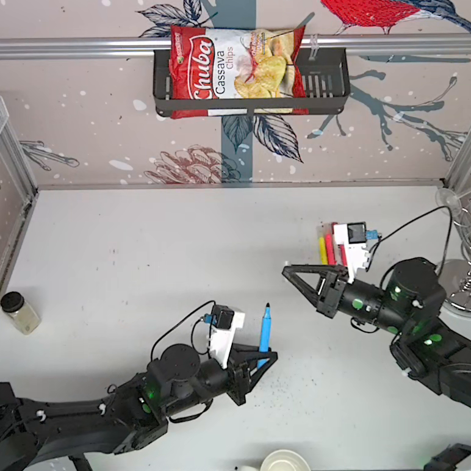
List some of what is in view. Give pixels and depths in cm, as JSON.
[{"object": "small glass spice jar", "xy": [16, 307], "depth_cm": 88.1}, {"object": "red cassava chips bag", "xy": [213, 71], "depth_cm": 89.9}]
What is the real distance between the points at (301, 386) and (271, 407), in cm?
7.7
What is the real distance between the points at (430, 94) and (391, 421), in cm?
74.7
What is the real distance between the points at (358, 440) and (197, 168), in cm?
76.5
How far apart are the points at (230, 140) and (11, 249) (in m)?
0.645
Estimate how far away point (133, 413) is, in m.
0.636
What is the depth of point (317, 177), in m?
1.262
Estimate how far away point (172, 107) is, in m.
0.931
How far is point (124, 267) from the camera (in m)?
1.068
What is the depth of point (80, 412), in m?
0.540
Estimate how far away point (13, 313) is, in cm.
89.5
